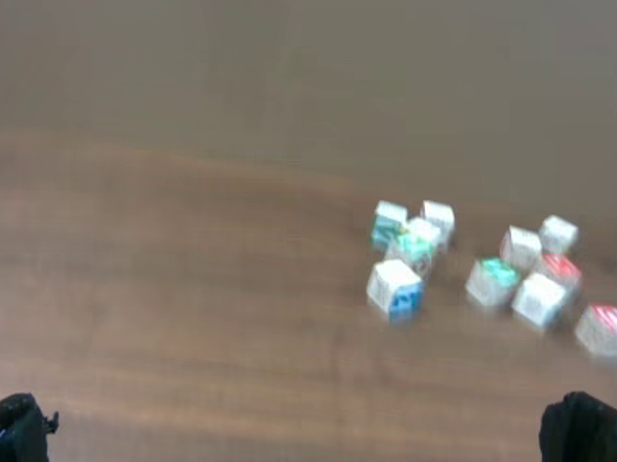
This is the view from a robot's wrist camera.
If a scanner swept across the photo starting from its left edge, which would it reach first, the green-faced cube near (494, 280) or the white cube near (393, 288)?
the white cube
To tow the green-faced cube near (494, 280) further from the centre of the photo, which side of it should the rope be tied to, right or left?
right
